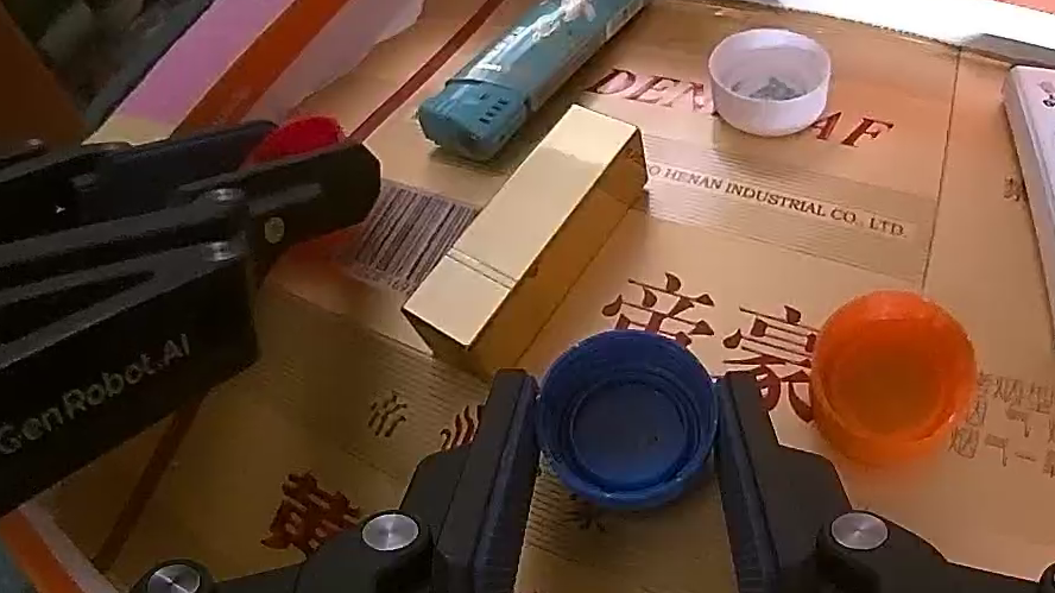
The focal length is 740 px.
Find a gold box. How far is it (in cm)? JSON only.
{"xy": [510, 270], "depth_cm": 13.8}
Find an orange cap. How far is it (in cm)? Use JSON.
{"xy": [892, 372], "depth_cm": 12.4}
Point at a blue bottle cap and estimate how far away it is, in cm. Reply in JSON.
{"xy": [629, 404], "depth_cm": 12.4}
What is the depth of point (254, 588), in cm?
6.9
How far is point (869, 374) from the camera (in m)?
0.125
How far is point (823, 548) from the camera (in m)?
0.075
